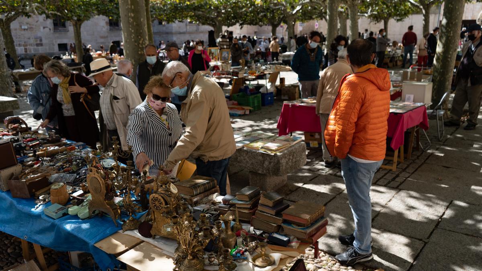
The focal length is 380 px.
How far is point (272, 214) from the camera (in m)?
2.66
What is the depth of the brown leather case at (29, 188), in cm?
332.6
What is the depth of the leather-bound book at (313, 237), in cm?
259.4
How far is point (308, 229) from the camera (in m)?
2.56
